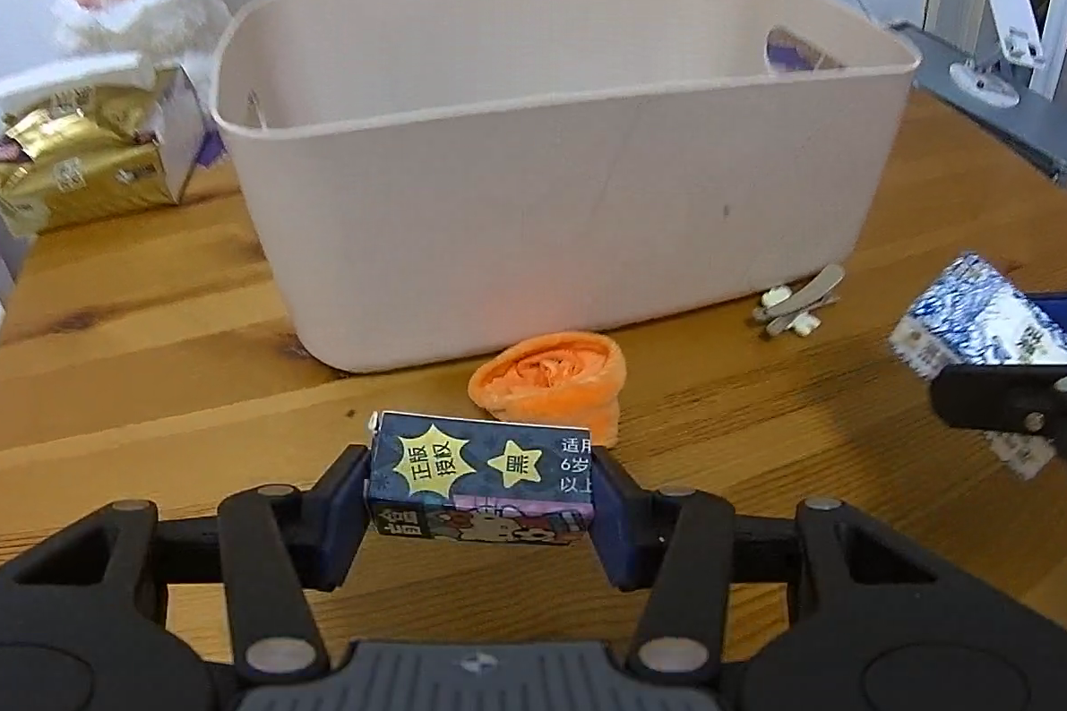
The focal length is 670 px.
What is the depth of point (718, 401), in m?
0.25
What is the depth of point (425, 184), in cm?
20.1
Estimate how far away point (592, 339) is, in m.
0.25
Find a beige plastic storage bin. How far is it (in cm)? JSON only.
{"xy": [475, 158], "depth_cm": 19.7}
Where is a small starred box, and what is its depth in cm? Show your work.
Pixel: (440, 477)
Edge pixels: (477, 540), (485, 420)
Size in pixels = sqrt((485 - 477)^2 + (540 - 420)^2) = 120 px
True size ≈ 2.6 cm
Distance = focal length * true size / size in pixels = 670 * 2.6 / 120 = 14.5 cm
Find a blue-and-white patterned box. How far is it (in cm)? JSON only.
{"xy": [972, 316], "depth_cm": 15.4}
